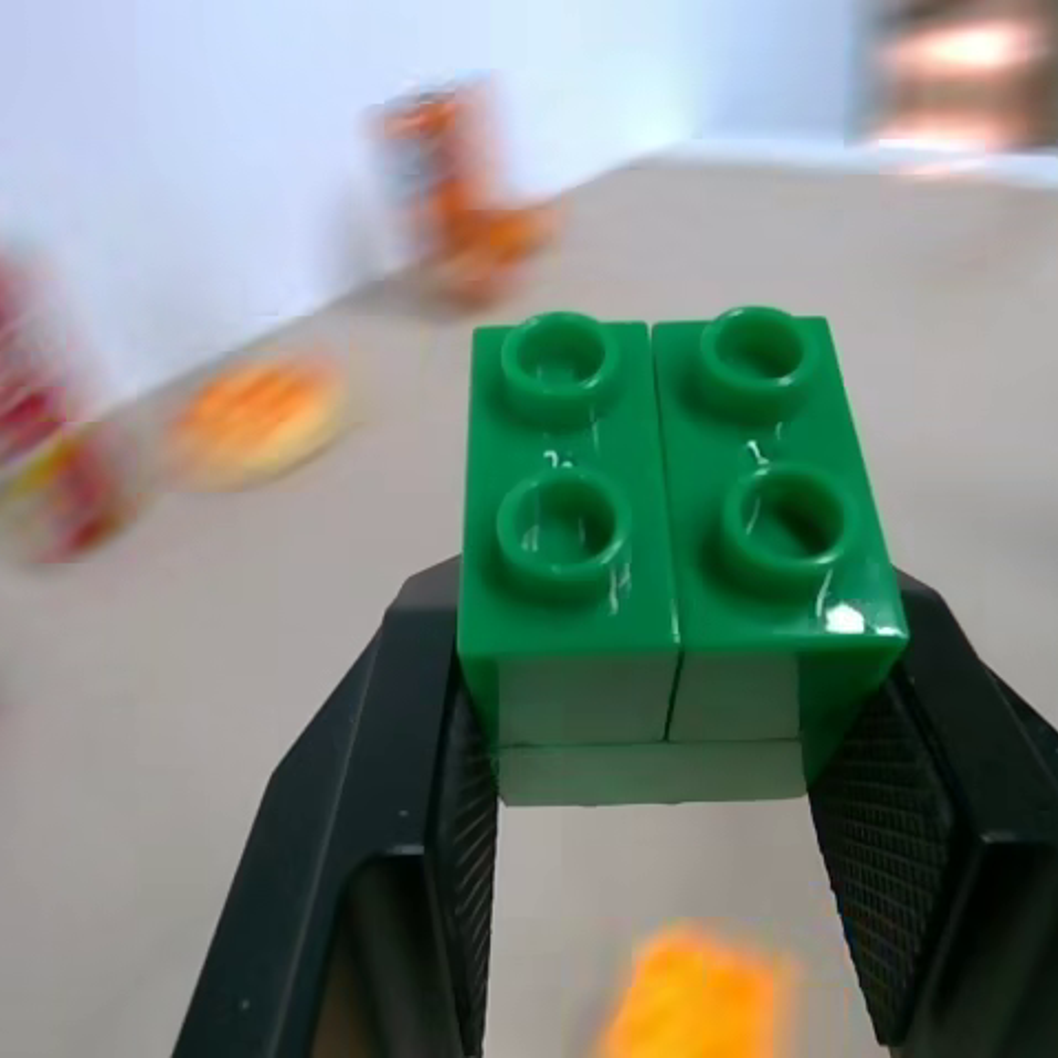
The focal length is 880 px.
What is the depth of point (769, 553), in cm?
6.6
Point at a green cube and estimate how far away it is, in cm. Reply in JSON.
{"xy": [568, 610], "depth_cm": 6.8}
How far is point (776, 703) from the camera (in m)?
0.074
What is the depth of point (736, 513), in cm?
6.8
